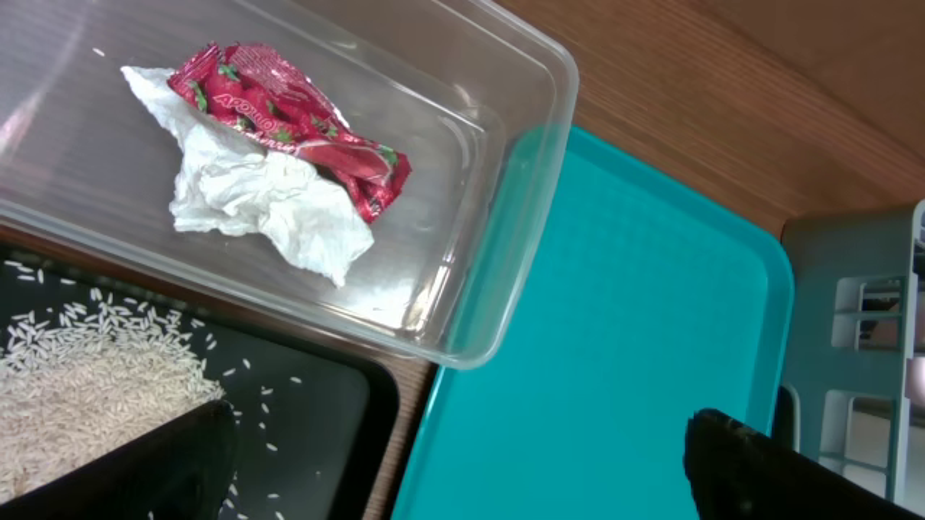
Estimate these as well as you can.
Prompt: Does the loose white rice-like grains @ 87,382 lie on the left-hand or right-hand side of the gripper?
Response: left

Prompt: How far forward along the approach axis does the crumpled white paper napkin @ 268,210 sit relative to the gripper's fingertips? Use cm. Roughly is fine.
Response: 18cm

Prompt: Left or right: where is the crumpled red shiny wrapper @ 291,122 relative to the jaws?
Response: left

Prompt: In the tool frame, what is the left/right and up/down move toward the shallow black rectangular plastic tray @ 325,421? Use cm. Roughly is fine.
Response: left 8cm and down 14cm

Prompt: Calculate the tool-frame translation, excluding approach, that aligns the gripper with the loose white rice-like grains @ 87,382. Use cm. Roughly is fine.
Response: left 20cm and down 9cm

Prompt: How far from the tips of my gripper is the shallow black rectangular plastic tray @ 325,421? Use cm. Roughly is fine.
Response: 22cm

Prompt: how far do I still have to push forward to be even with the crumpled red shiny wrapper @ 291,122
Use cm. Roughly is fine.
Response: 20cm

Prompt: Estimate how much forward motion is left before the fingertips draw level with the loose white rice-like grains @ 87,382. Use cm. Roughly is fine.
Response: 12cm

